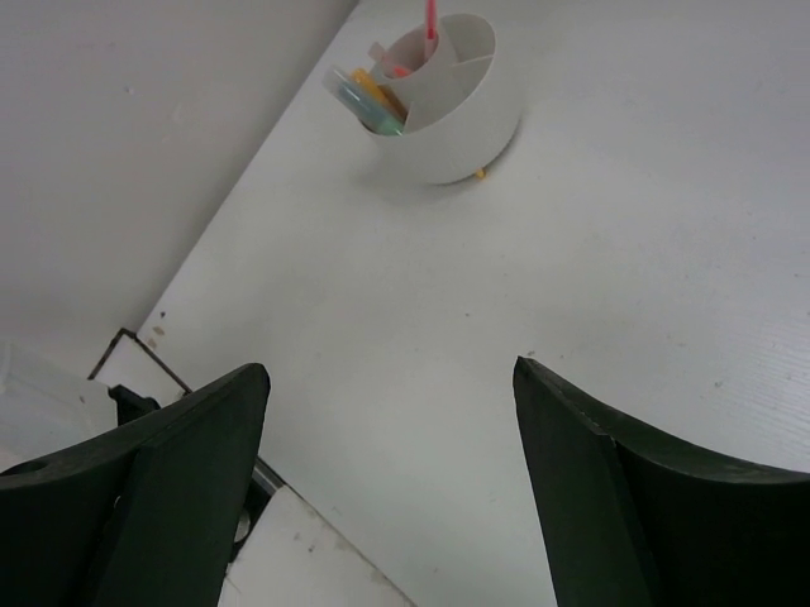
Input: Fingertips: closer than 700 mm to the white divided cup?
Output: yep
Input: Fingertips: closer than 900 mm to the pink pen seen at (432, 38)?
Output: yep
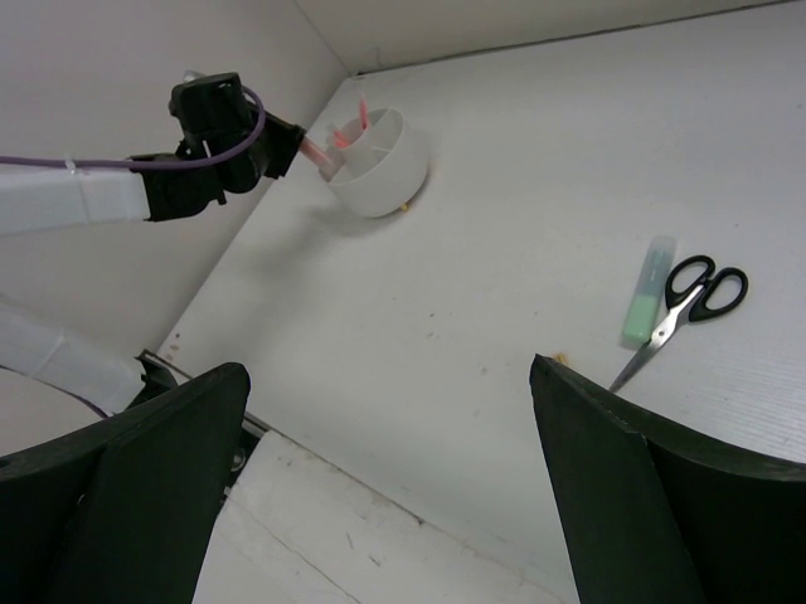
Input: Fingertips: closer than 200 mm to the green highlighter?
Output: nope
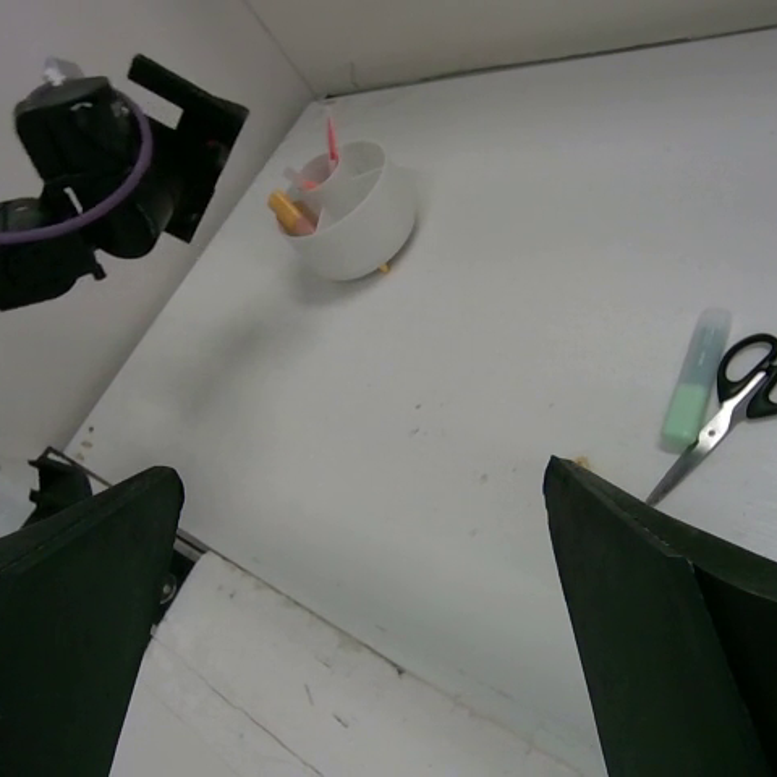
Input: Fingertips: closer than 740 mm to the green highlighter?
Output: yep
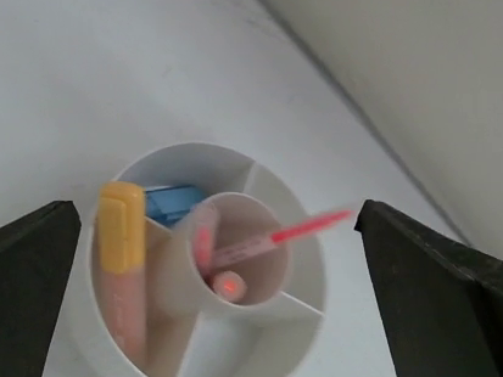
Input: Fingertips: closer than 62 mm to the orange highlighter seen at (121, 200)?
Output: nope
